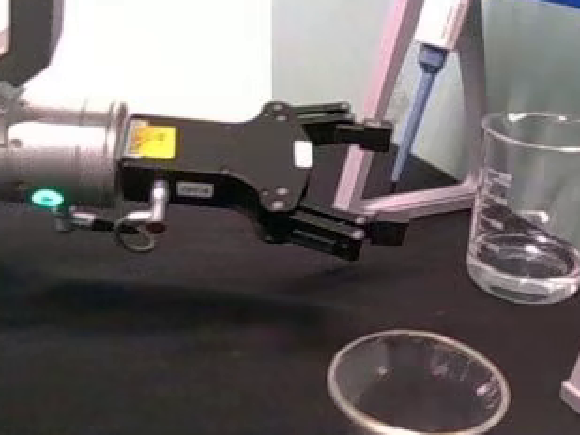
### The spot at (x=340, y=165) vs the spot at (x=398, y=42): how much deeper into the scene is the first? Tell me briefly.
by 0.179 m

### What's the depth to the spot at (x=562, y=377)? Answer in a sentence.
It's roughly 0.427 m from the lens.

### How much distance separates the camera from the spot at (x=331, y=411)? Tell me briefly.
Depth: 0.396 m.

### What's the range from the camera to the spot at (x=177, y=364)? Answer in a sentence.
The spot at (x=177, y=364) sits about 0.437 m away.

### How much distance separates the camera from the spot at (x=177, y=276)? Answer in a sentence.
I'd estimate 0.537 m.

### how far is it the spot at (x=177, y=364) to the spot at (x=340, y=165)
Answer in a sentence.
I'd say 0.360 m.

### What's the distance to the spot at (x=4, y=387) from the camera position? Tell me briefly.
Approximately 0.418 m.

